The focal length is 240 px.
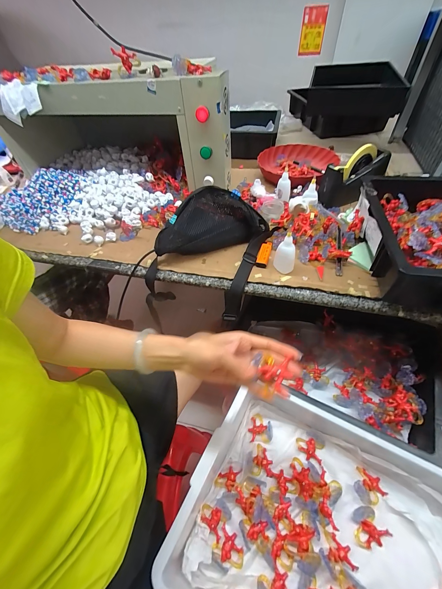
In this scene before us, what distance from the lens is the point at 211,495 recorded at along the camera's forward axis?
0.47 metres

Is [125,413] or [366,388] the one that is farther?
[366,388]

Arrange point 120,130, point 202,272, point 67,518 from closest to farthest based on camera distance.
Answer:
point 67,518 < point 202,272 < point 120,130

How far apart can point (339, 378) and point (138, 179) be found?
80.0 centimetres

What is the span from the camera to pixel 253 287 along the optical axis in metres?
0.50

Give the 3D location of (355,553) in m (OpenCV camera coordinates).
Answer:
(0.233, 0.450, 0.417)

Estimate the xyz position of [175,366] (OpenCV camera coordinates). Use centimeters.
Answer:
(-6.4, 10.3, 34.2)

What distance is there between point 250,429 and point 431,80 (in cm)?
120.3

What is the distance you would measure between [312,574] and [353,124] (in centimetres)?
141.9

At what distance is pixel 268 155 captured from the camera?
0.89 meters

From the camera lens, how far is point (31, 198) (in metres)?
0.73

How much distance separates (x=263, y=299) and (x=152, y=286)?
0.36 metres

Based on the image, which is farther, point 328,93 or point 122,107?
point 328,93

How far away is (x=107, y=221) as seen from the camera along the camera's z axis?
66.6 centimetres

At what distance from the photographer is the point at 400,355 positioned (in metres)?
0.58

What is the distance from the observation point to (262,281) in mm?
499

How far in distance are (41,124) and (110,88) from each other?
0.64m

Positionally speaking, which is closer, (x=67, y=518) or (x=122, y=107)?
(x=67, y=518)

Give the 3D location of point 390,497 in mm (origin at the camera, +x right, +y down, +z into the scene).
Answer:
(319, 383, 454)

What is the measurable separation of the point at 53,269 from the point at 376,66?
1.67m

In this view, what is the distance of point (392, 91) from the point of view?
85.9 cm

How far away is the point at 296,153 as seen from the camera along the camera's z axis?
0.86 m

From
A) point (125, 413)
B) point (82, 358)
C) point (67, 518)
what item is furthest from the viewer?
point (125, 413)
